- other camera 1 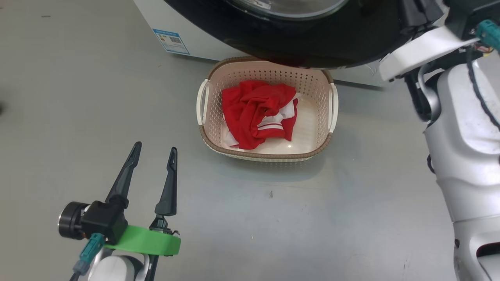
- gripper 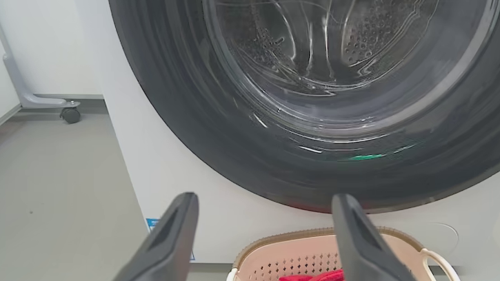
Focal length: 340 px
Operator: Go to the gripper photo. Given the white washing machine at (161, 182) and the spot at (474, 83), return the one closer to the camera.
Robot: the spot at (474, 83)
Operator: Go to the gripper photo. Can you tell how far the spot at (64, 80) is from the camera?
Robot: 1273 mm
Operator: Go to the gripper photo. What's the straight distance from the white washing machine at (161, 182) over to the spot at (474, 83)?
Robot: 445 mm
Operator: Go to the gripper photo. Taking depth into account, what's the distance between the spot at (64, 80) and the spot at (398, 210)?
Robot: 1220 mm
